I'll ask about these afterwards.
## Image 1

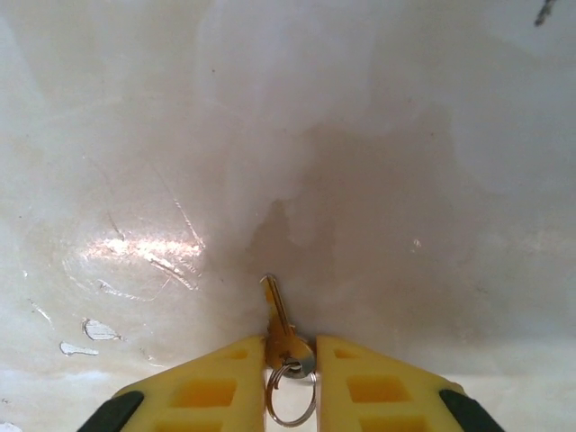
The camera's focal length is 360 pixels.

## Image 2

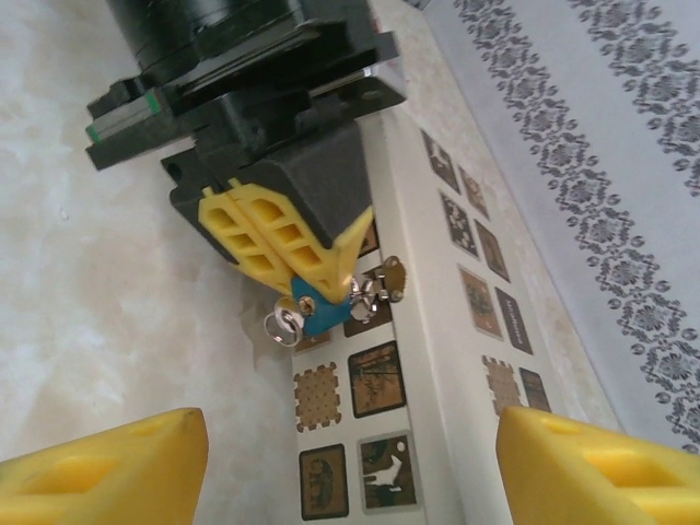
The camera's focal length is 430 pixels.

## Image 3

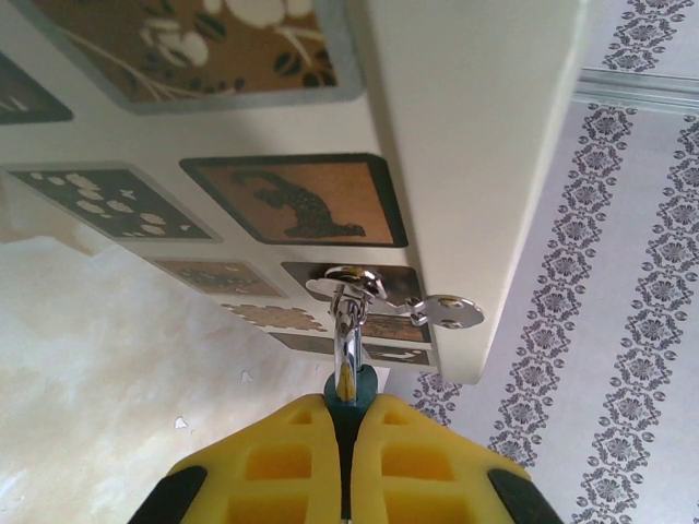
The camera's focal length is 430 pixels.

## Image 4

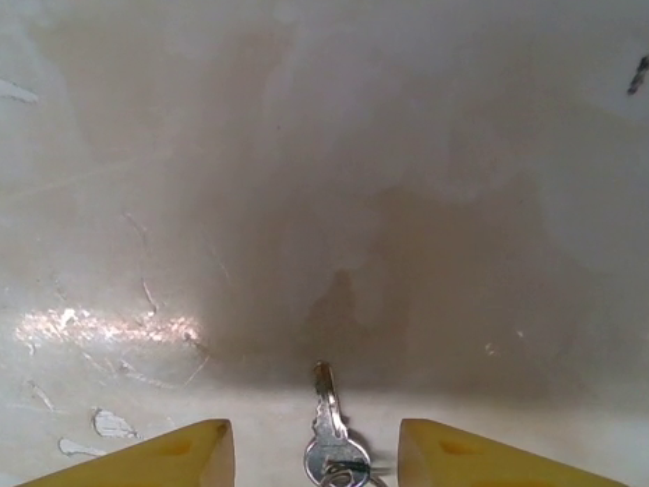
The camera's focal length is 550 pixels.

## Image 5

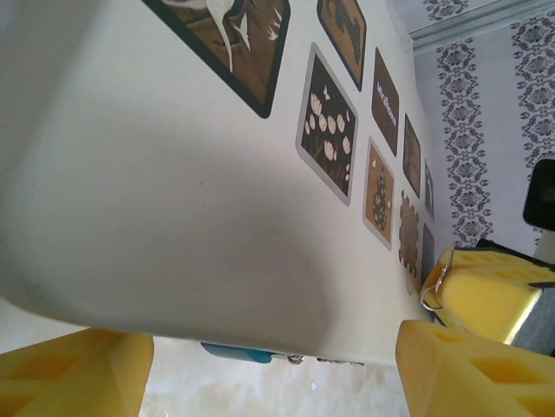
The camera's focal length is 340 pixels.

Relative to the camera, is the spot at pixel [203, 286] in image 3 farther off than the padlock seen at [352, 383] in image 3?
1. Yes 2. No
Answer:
1. Yes
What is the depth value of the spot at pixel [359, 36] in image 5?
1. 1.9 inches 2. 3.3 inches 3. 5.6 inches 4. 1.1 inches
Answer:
3. 5.6 inches
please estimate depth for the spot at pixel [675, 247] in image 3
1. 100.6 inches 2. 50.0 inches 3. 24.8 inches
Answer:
3. 24.8 inches
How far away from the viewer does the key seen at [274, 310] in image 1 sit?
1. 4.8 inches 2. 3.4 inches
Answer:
2. 3.4 inches
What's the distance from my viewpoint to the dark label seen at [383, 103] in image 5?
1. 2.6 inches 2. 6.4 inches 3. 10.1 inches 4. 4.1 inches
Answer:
2. 6.4 inches
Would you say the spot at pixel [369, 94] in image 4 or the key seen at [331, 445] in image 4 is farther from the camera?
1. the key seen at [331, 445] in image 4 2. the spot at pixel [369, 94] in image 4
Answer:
1. the key seen at [331, 445] in image 4
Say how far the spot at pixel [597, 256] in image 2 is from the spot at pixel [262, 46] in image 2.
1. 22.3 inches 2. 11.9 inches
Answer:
1. 22.3 inches
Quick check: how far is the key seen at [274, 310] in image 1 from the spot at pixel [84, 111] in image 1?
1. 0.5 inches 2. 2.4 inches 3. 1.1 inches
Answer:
2. 2.4 inches
